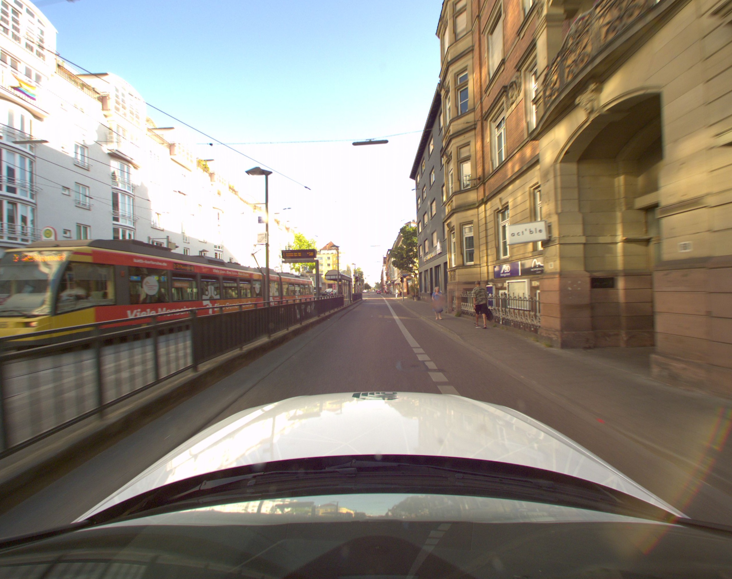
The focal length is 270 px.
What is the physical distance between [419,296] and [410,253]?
10.9m

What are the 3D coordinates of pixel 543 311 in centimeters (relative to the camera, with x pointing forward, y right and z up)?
(733, 462, -62)

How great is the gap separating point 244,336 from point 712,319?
7.44 m

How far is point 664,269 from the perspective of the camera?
14.0ft

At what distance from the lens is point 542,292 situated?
7.33m

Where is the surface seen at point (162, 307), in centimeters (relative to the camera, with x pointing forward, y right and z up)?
(1020, -778, -72)

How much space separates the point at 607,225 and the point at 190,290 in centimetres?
1468

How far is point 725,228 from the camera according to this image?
141 inches

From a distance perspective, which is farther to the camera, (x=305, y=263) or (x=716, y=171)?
(x=305, y=263)

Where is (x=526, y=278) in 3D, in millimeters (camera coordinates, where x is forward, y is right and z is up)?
(9502, 5382, 322)

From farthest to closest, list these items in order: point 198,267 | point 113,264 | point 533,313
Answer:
point 198,267 > point 113,264 > point 533,313

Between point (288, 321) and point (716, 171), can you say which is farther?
point (288, 321)

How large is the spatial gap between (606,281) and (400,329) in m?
6.46

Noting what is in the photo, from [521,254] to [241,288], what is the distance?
14.7 metres

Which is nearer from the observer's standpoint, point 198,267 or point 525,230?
point 525,230

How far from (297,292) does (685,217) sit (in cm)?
2624

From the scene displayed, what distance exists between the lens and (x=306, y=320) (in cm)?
1040

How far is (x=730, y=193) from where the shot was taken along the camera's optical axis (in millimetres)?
3487

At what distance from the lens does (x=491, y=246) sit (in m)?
12.7

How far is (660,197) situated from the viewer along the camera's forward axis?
4.34 meters

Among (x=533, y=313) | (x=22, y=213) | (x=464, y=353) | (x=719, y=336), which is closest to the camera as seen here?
(x=719, y=336)

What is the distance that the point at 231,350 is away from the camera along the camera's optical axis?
16.3ft

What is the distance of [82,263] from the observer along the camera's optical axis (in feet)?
25.5
